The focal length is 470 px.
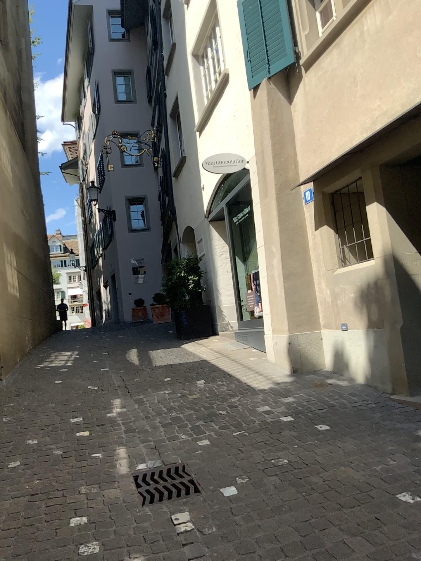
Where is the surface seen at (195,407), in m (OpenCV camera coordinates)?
(-0.15, 1.23, 4.45)

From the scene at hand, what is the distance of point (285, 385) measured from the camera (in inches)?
196

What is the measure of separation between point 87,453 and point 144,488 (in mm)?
793

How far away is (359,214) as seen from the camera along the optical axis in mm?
4785

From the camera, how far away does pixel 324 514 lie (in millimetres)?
2439

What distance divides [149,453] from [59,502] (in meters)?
0.80

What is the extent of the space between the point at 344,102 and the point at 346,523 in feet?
12.7

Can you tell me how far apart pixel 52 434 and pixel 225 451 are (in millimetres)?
1589

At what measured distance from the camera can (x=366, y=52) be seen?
4371 millimetres

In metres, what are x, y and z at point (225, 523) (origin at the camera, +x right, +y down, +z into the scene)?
(0.08, 1.30, 2.48)

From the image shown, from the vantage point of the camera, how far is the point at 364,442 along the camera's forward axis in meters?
3.28

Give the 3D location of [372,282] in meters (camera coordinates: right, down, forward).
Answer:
(1.55, 0.04, 4.48)

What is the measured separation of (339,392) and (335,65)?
3.35 m

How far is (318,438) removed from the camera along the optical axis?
3.44 m

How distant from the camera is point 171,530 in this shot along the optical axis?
2.46 metres

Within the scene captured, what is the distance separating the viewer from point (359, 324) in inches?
186

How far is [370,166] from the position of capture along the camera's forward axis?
4.48 m
